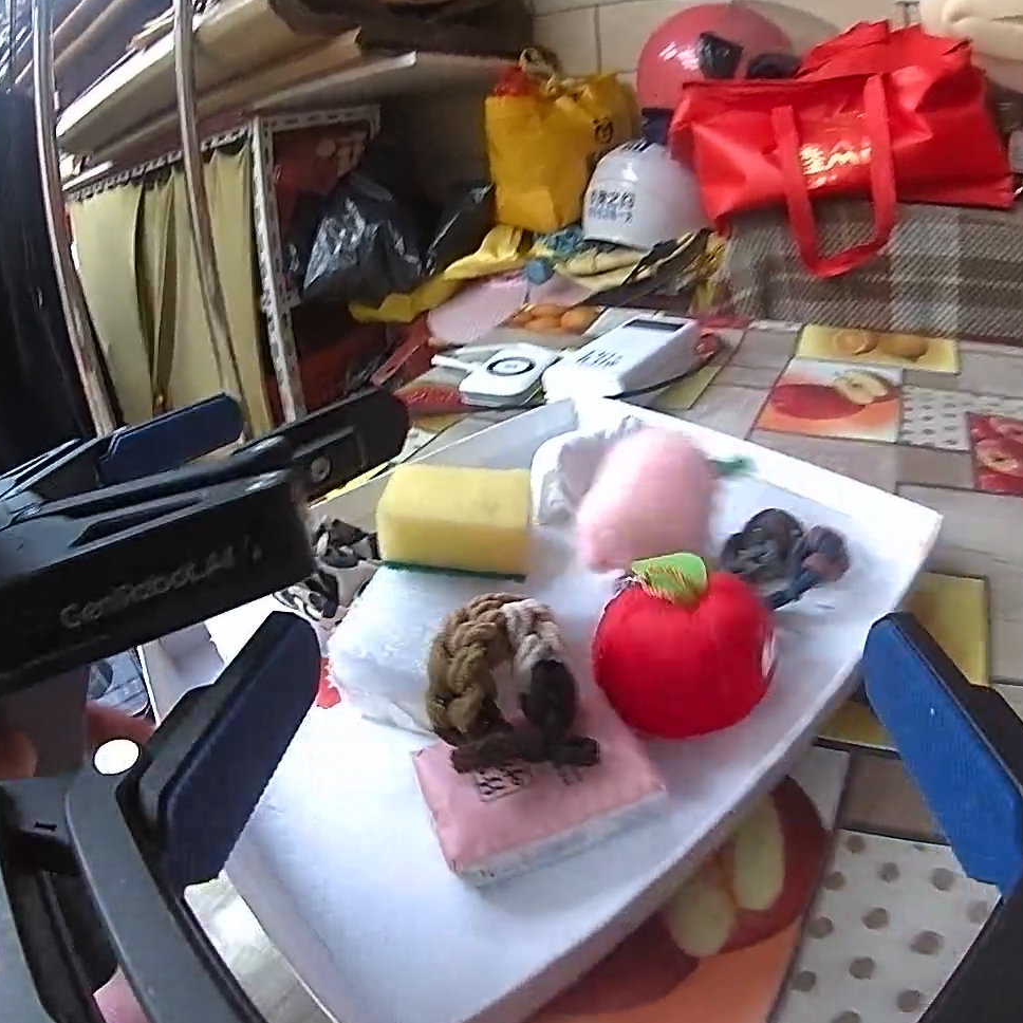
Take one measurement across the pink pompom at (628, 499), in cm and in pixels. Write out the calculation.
Physical span ~ 6.3 cm
Opposite edges: (583, 499), (712, 499)
Span in pixels = 712 - 583 = 129 px
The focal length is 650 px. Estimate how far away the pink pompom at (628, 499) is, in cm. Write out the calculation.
Distance = focal length * physical span / span in pixels = 650 * 6.3 / 129 = 31.7 cm
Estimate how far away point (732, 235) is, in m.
0.755
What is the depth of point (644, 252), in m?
0.883
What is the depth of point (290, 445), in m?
0.130
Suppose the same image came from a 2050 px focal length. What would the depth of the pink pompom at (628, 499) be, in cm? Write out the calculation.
Distance = focal length * physical span / span in pixels = 2050 * 6.3 / 129 = 100.1 cm
